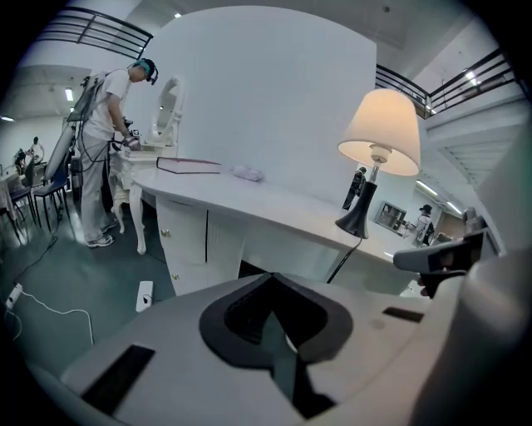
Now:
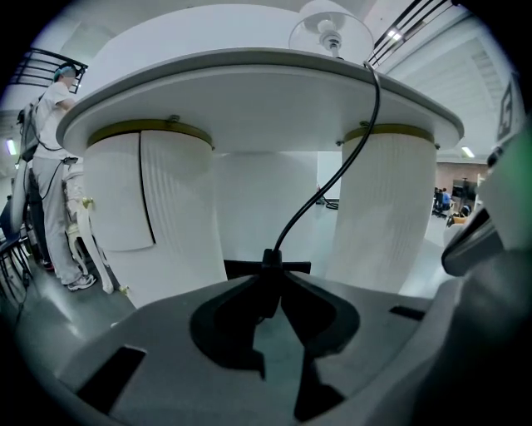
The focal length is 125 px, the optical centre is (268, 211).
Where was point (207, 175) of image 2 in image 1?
[245, 223]
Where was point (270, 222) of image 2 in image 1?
[282, 247]
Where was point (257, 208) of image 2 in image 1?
[276, 234]
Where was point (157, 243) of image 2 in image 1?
[207, 262]
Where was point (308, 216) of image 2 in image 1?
[313, 254]
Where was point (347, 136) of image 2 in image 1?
hidden
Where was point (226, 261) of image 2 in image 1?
[240, 260]
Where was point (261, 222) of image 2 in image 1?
[275, 245]
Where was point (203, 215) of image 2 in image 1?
[236, 248]
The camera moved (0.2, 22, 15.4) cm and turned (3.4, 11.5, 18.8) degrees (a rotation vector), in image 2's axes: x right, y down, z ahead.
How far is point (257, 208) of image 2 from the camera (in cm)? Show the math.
Match in image 1: (276, 234)
Lens distortion: small
Corrected for the turn = (276, 234) rotated by (-3.4, -11.5, -18.8) degrees = (260, 242)
Disparity in y = 242 - 208 = 34 px
Pixels from centre = 242 - 211 = 31 px
Depth = (focal length × move down - pixels from centre × move ahead) / disparity = (125 × 22 - 31 × 15.4) / 34 = (2750 - 477.4) / 34 = 2272.6 / 34 = 66.8 cm
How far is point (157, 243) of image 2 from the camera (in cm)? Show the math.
Match in image 1: (207, 262)
Lens distortion: too large to triangulate
Depth ≈ 20.4 cm
